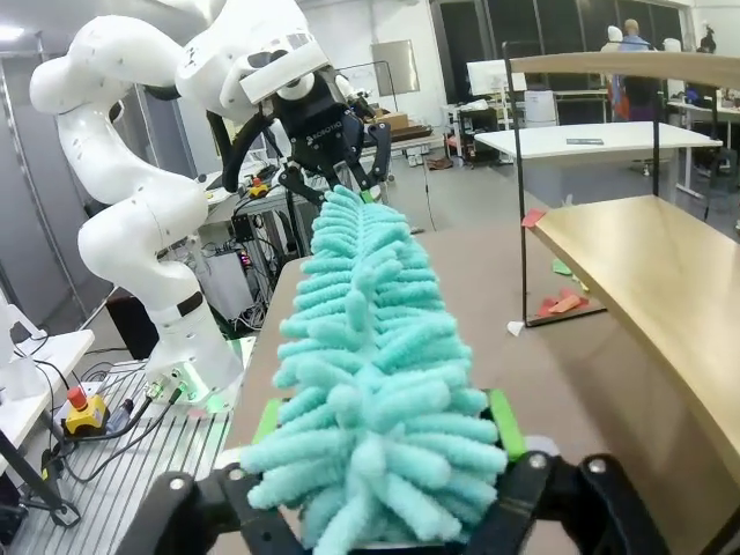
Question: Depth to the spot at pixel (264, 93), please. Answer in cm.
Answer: 33

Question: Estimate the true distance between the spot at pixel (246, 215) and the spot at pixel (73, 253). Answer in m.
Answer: 2.35

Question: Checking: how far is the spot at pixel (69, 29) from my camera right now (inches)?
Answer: 103

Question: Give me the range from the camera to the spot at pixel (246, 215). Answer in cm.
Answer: 226

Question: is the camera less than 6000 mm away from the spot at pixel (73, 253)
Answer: Yes

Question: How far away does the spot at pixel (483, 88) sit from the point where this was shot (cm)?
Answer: 487

